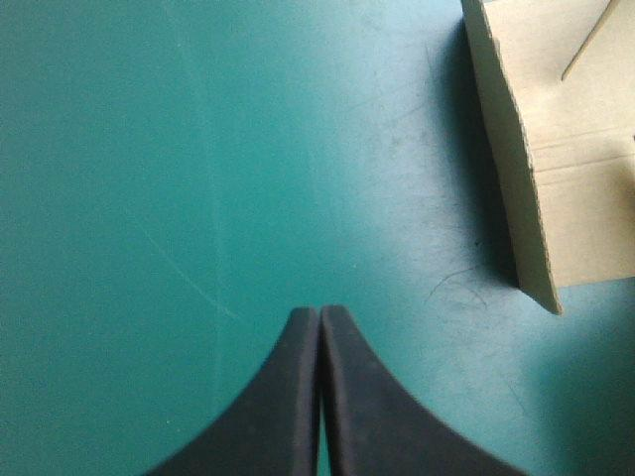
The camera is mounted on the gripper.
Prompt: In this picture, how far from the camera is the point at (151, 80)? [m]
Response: 0.341

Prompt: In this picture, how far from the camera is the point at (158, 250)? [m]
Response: 0.329

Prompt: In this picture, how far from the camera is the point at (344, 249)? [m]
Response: 0.311

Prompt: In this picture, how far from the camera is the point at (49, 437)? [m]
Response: 0.328

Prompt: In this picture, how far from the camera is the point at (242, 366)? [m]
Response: 0.314

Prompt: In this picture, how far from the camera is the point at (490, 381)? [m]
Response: 0.291

